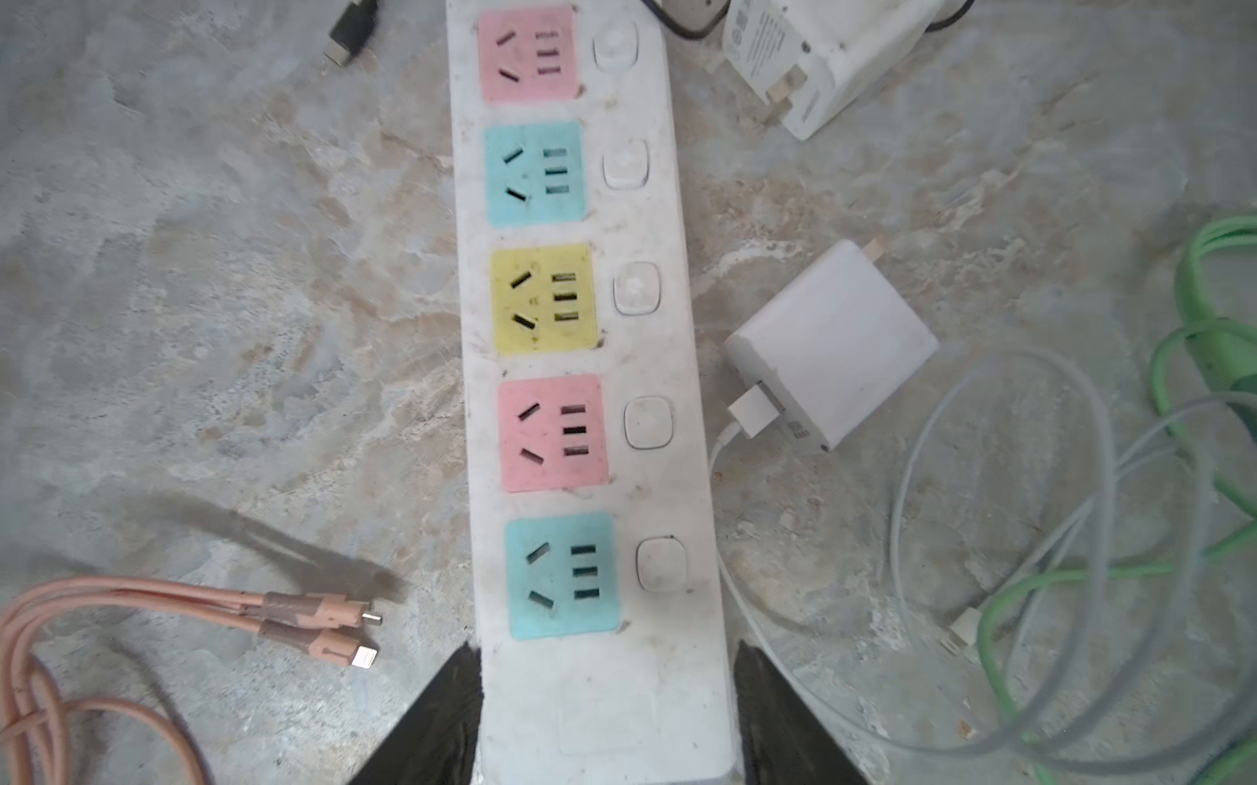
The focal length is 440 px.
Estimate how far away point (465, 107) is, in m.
0.156
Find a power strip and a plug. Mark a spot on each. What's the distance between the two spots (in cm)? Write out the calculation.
Power strip: at (600, 619), depth ≈ 13.9 cm
Plug: at (355, 25), depth ≈ 18.6 cm
Difference across the image ≈ 23.8 cm
Depth difference = 18.6 - 13.9 = 4.7 cm
Distance = √(difference across the image² + depth difference²) = √(23.8² + 4.7²) = 24.3 cm
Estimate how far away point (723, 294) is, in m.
0.180
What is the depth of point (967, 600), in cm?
16.8
